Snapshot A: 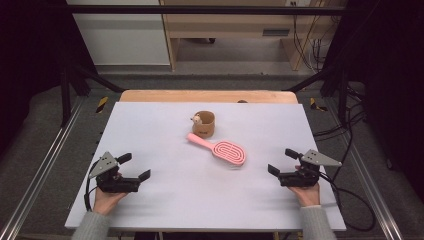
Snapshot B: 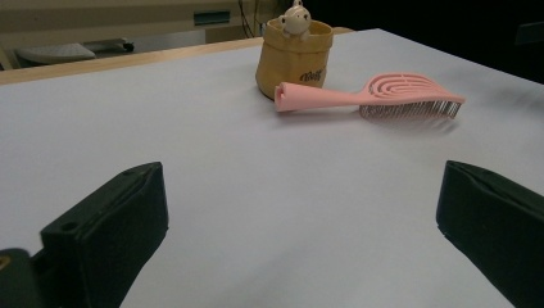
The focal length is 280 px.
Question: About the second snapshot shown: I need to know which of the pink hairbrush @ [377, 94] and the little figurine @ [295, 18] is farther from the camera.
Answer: The pink hairbrush

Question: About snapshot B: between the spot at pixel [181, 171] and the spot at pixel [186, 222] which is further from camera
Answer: The spot at pixel [181, 171]

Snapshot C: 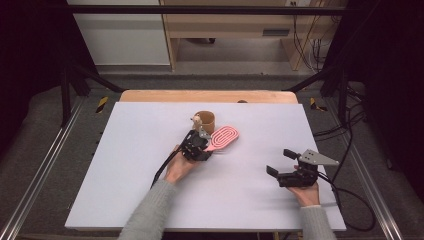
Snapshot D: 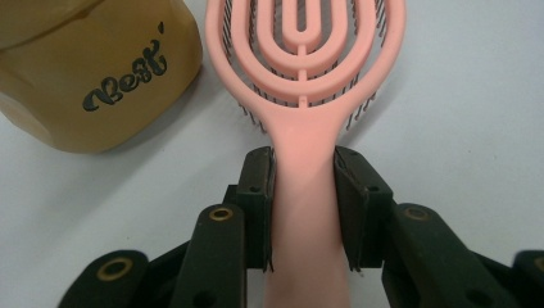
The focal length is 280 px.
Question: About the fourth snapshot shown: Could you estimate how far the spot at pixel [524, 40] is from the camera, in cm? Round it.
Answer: Roughly 14 cm

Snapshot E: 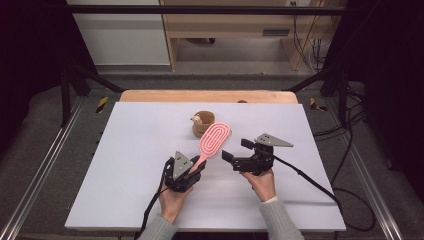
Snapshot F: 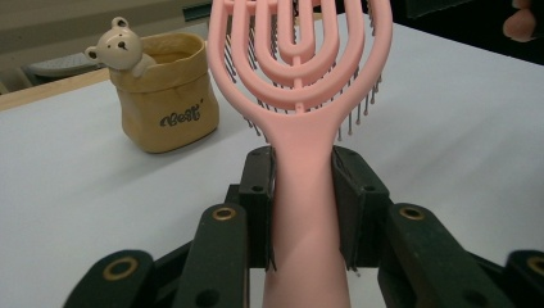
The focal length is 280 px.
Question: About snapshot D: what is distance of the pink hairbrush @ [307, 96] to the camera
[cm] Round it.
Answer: Roughly 9 cm

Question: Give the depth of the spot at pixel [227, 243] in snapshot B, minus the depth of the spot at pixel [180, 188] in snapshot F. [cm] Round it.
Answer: -4 cm

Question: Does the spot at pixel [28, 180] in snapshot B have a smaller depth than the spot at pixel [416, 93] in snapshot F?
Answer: Yes

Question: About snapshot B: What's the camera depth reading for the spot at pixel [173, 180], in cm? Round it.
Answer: Roughly 22 cm

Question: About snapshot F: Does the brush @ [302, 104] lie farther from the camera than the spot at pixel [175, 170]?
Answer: No

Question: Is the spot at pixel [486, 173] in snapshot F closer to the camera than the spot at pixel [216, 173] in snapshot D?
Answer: No

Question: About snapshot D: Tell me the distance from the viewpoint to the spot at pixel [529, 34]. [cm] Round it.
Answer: Roughly 14 cm

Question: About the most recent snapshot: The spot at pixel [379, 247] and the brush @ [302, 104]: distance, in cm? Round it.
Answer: Roughly 5 cm

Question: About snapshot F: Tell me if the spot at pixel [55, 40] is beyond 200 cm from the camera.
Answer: No

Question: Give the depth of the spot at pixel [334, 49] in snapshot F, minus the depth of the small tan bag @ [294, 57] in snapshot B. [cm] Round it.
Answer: -20 cm

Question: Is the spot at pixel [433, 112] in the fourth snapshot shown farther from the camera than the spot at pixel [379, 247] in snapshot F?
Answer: Yes

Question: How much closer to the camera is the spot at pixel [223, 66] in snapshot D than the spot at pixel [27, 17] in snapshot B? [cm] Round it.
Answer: 95 cm

